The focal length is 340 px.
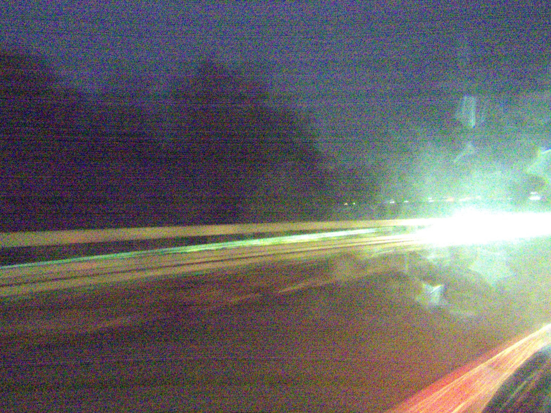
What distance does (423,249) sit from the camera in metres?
10.0

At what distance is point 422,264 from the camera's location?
348 inches

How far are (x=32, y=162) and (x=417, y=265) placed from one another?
30.0m

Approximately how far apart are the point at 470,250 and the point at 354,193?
94.1 feet

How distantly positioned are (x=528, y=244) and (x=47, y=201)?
4466 centimetres

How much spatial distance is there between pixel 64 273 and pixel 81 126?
1791 centimetres

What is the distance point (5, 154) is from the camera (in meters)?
25.2

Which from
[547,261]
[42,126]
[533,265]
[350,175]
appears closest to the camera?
[533,265]

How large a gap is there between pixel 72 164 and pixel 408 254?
40096 millimetres

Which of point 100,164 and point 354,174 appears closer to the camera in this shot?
point 100,164

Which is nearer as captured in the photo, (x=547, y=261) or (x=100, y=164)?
(x=547, y=261)

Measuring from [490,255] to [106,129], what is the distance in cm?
3806

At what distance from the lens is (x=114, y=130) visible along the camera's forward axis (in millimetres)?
37384

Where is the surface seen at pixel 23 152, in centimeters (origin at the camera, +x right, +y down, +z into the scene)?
(-2060, -422, 2644)

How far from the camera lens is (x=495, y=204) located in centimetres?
2576

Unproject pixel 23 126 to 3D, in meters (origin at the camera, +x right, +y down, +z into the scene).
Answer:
(-24.74, -7.59, 31.74)

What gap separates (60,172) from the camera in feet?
108

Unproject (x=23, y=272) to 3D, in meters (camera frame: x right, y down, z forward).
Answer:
(-12.98, 3.27, 16.74)

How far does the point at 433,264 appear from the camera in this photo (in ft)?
29.3

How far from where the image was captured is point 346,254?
27.7ft

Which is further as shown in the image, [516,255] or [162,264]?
[162,264]

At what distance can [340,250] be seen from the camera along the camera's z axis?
7.83 m

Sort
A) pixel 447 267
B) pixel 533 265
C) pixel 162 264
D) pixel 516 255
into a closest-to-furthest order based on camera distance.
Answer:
pixel 447 267 < pixel 533 265 < pixel 516 255 < pixel 162 264
